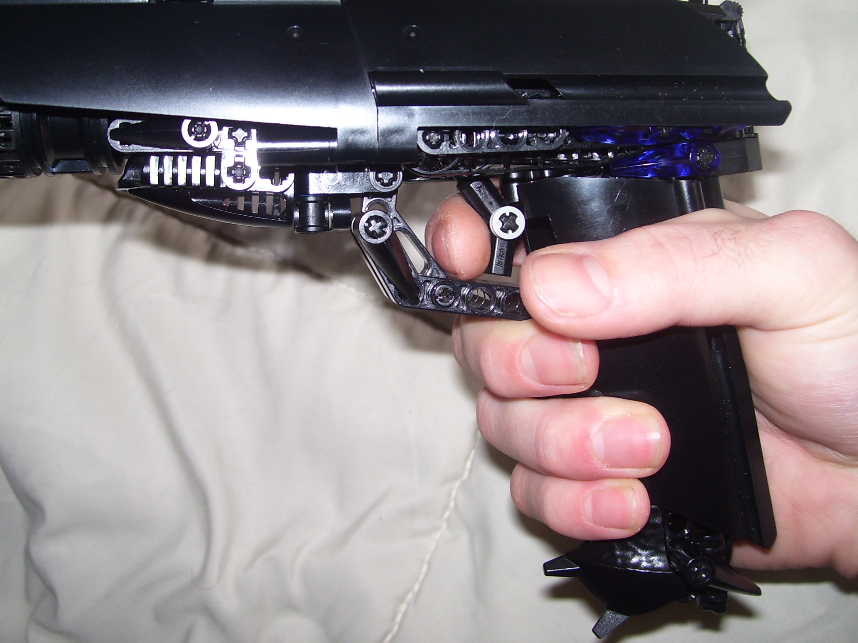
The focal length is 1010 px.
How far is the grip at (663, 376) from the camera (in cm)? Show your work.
Endpoints: (572, 177), (604, 637)
Real size ≈ 10.5 cm
Size in pixels = sqrt((604 - 572)^2 + (637 - 177)^2) = 461 px
Distance from the camera = focal length * real size / size in pixels = 1010 * 10.5 / 461 = 23.0 cm
